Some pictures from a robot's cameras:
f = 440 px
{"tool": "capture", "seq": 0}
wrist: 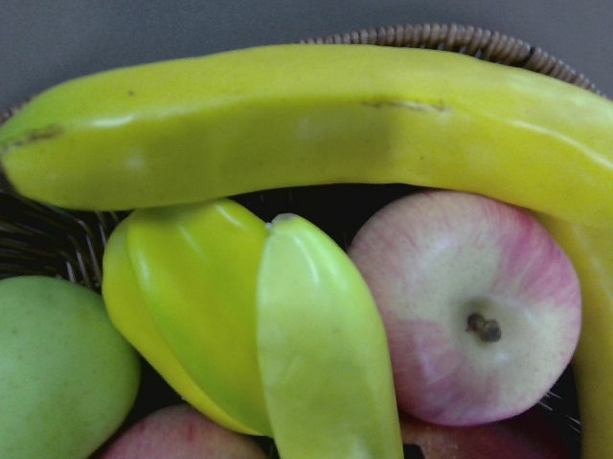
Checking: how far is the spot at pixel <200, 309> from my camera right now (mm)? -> ~124 millimeters
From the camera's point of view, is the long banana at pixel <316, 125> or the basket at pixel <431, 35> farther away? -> The basket
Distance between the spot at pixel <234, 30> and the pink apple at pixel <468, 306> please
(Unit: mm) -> ~143 millimeters
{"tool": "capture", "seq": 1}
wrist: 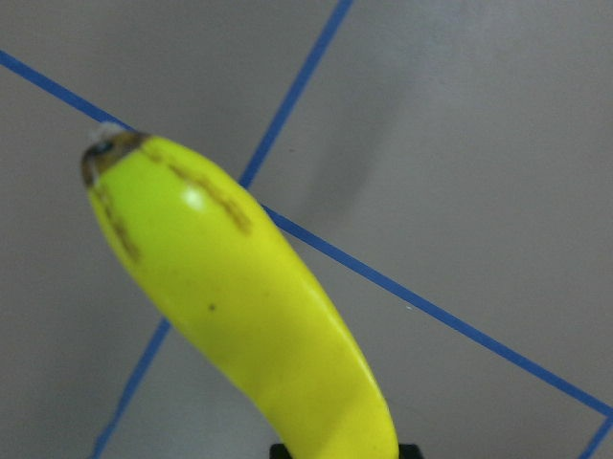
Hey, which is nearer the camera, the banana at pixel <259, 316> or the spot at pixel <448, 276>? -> The banana at pixel <259, 316>
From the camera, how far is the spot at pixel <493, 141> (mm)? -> ~373 millimeters
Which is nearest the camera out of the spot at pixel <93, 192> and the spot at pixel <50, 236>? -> The spot at pixel <93, 192>
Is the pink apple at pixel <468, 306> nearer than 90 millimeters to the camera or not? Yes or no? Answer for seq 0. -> No
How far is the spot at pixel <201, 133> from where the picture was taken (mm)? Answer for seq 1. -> ~368 millimeters
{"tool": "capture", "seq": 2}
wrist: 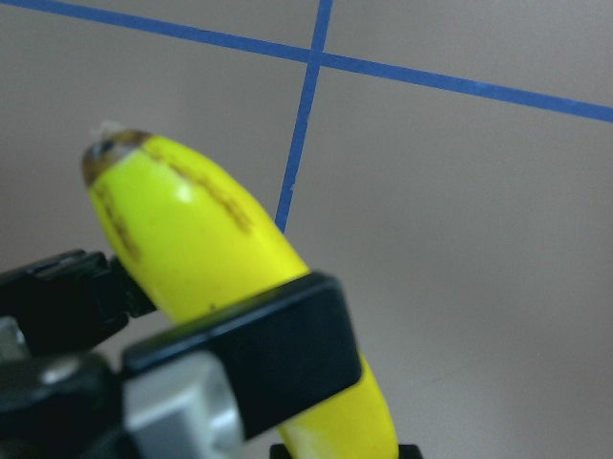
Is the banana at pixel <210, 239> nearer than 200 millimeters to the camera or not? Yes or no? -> Yes
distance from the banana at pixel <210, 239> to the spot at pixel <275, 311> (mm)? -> ~28 millimeters
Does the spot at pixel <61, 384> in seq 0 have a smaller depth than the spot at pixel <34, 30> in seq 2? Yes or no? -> Yes
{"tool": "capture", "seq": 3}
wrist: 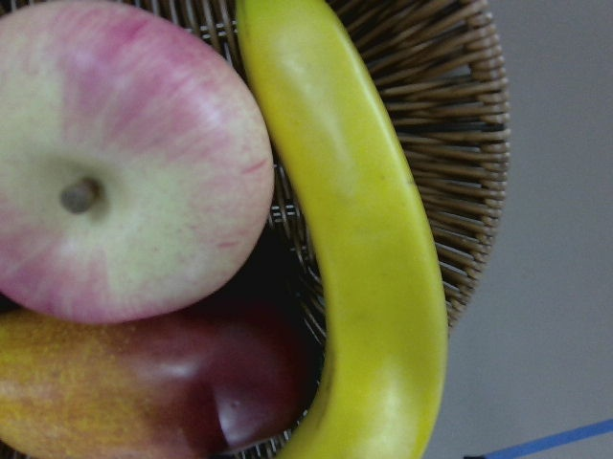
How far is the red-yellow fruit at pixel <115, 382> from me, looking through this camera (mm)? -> ~129 millimeters
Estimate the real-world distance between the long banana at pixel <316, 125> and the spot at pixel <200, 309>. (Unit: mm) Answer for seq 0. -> ~60 millimeters
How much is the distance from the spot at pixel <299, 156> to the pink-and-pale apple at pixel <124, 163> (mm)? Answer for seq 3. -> ~44 millimeters
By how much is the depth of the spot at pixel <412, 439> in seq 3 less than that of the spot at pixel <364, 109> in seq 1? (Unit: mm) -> 239 millimeters
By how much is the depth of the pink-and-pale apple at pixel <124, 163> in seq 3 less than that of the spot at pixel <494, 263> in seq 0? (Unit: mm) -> 37 millimeters
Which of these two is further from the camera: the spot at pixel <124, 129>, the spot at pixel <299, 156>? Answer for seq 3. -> The spot at pixel <299, 156>
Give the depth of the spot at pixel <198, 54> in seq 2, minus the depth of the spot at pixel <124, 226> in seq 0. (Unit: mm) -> 225 millimeters
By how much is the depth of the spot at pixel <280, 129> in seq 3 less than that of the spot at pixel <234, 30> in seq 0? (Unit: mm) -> 66 millimeters
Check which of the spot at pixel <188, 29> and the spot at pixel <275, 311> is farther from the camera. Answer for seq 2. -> The spot at pixel <188, 29>
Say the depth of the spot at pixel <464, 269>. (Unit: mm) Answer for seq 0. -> ~132 millimeters
